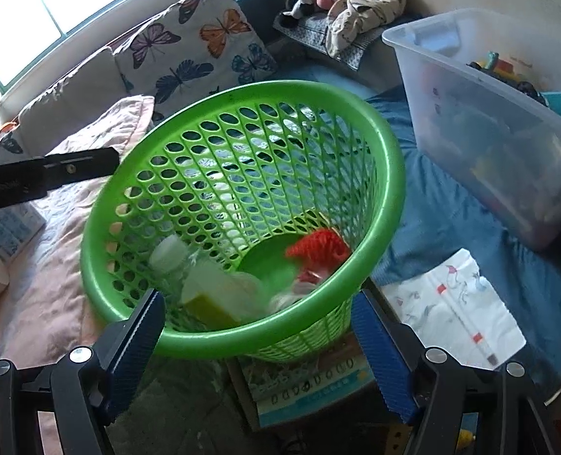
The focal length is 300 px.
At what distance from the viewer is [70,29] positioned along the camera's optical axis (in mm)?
1372

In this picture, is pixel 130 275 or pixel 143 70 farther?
pixel 143 70

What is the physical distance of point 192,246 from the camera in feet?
1.230

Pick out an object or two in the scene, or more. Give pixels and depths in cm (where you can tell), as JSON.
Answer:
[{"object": "white printed packet", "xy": [453, 305], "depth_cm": 38.0}, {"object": "green perforated basket", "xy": [256, 143], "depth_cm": 35.1}, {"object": "picture book", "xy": [305, 384], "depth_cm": 34.1}, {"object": "white-capped bottle", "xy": [177, 261]}, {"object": "small blue-and-white carton", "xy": [10, 227], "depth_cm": 27.2}]

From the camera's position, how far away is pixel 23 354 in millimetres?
177

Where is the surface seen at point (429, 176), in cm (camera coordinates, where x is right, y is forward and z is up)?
(29.1, 53.6, 9.6)

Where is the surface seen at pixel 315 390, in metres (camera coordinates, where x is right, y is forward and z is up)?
(0.045, 0.329, -0.197)

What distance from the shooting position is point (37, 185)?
0.369 feet

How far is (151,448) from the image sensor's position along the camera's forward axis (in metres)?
0.153

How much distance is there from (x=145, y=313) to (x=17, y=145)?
1522 millimetres

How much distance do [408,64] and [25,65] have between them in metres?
2.424

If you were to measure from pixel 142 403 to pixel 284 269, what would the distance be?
29.2 cm

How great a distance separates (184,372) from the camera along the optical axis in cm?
25.6

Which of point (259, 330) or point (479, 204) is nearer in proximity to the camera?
point (259, 330)

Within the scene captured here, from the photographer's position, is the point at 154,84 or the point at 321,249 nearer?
the point at 321,249

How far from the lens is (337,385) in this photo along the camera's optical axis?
32.3cm

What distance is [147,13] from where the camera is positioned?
4.643ft

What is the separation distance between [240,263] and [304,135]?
0.740 feet
